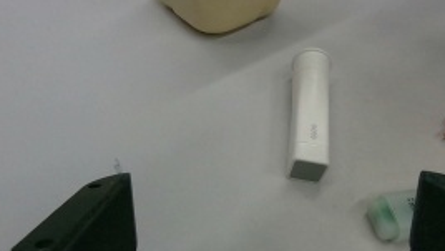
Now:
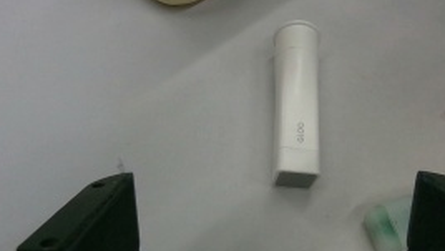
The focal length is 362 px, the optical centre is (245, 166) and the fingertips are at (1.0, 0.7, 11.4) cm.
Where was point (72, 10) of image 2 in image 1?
[122, 33]
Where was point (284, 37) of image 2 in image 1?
[302, 60]
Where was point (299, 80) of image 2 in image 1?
[314, 92]
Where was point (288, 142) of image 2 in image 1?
[302, 138]
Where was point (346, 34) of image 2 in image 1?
[353, 66]
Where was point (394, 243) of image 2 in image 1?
[393, 228]
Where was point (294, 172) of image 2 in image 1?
[307, 161]
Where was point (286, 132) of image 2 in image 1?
[301, 130]
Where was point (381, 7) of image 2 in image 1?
[383, 48]
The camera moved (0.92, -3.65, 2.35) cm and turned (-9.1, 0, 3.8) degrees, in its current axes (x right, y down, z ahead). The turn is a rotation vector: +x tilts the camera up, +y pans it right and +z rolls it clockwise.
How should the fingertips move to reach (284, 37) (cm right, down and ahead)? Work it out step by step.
In image 1: (302, 60)
Lens distortion: small
With the camera's turn undone = (302, 60) rotated by (9.1, 0, -3.8) degrees = (296, -10)
Disparity in y = -10 - 37 = -47 px
Pixels from centre = -10 - 166 = -176 px
Depth = (focal length * move down - pixels from centre * move ahead) / disparity = (362 * (-3.65) - (-176) * 2.35) / (-47) = (-1321.3 - (-413.6)) / (-47) = -907.7 / (-47) = 19.3 cm
Right of the camera = (x - centre x) * depth / focal length = (284 - 245) * 19.3 / 362 = 2.1 cm
Down from the camera = (y - centre y) * depth / focal length = (37 - 166) * 19.3 / 362 = -6.9 cm
From the fingertips = (right, down, depth) - fingertips = (2.1, -6.9, 19.3) - (1.0, 0.7, 11.4) = (1.1, -7.6, 7.9) cm
Between the fingers? no
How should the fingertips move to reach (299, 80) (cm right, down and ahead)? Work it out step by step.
In image 1: (314, 92)
Lens distortion: small
With the camera's turn undone = (314, 92) rotated by (9.1, 0, -3.8) degrees = (310, 25)
Disparity in y = 25 - 80 = -55 px
Pixels from centre = 25 - 166 = -141 px
Depth = (focal length * move down - pixels from centre * move ahead) / disparity = (362 * (-3.65) - (-141) * 2.35) / (-55) = (-1321.3 - (-331.35)) / (-55) = -989.95 / (-55) = 18.0 cm
Right of the camera = (x - centre x) * depth / focal length = (299 - 245) * 18.0 / 362 = 2.7 cm
Down from the camera = (y - centre y) * depth / focal length = (80 - 166) * 18.0 / 362 = -4.3 cm
From the fingertips = (right, down, depth) - fingertips = (2.7, -4.3, 18.0) - (1.0, 0.7, 11.4) = (1.7, -5.0, 6.6) cm
Between the fingers? no
